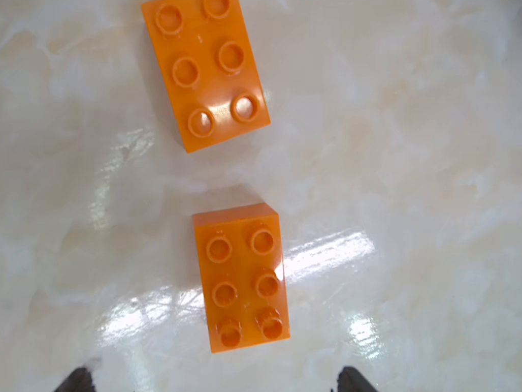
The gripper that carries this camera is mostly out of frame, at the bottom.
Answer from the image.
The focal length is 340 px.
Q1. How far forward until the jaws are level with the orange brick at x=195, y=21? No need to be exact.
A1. about 6 cm

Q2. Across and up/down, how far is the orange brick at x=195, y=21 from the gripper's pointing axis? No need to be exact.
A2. left: 1 cm, up: 8 cm

